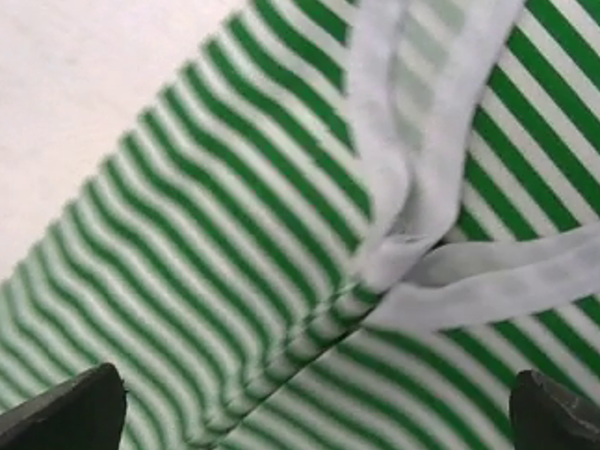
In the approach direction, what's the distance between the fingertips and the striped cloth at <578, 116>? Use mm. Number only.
69

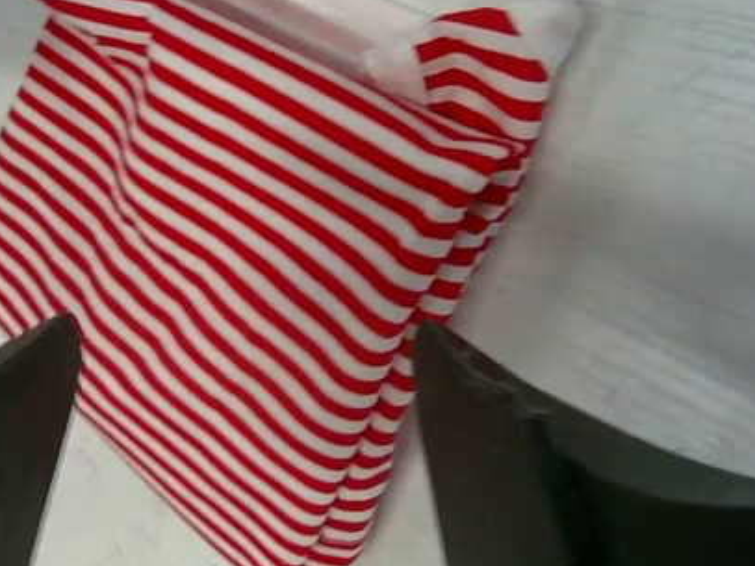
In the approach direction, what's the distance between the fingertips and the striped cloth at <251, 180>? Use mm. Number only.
70

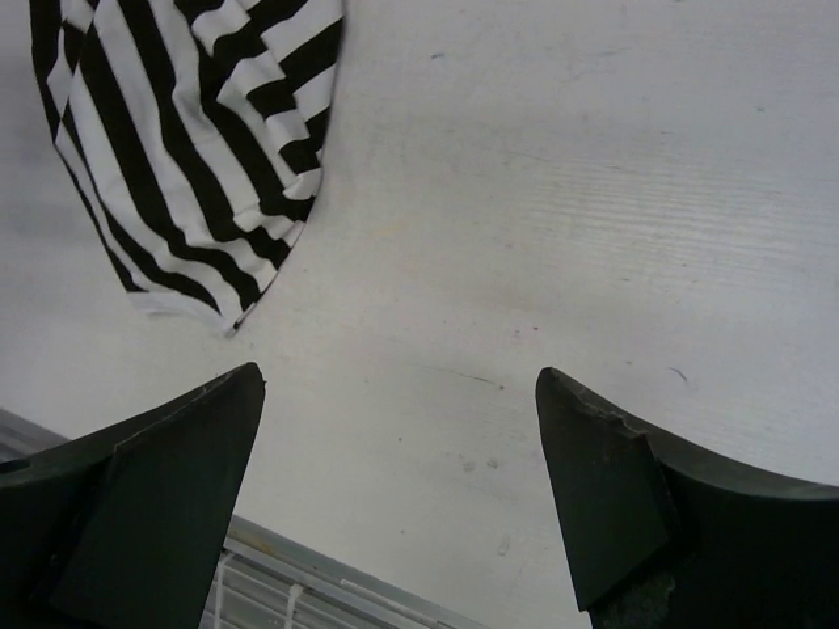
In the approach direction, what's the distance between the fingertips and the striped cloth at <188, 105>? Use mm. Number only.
256

